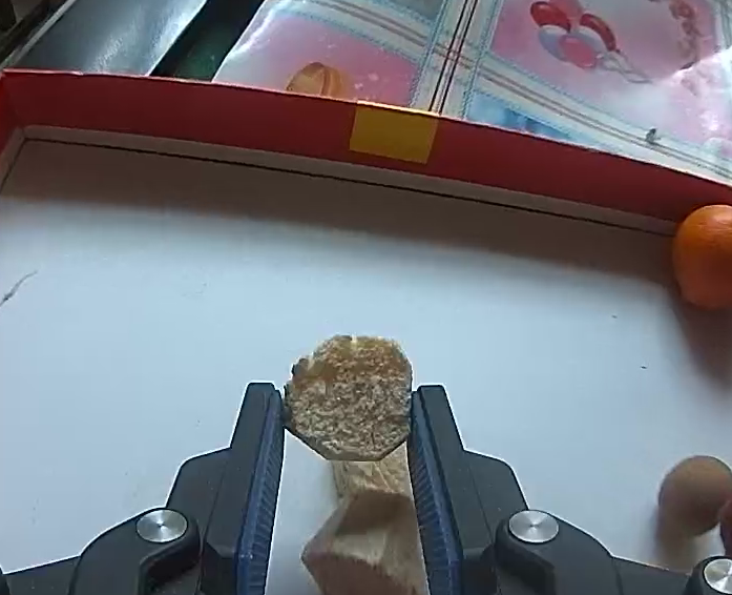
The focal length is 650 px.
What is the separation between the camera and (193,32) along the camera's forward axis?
0.23 m

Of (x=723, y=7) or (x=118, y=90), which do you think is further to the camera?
(x=723, y=7)

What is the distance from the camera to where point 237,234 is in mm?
185

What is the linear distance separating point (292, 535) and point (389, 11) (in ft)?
0.62

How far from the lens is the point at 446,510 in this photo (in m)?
0.09

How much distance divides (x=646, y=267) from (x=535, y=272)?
43 millimetres

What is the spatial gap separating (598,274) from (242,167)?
118 mm

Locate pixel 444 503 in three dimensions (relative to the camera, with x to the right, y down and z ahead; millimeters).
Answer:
(11, 29, 89)

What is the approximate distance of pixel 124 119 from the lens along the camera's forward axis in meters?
0.19

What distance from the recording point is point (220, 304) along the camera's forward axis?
0.566ft

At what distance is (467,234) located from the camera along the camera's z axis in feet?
0.65

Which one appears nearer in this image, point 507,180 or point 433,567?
point 433,567

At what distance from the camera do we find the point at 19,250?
16.9 centimetres

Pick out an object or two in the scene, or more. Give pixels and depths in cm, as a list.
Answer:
- small brown round fruit (697, 493): 14.5 cm
- red-rimmed tray (183, 99): 18.1 cm
- glossy fruit-print cloth (613, 9): 27.0 cm
- orange (720, 257): 17.9 cm

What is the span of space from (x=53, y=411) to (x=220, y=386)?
0.04 m

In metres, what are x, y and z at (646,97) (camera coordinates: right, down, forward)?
(0.126, -0.087, 0.259)

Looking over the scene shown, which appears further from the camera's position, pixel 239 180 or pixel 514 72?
pixel 514 72

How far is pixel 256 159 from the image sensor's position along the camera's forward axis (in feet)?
0.64
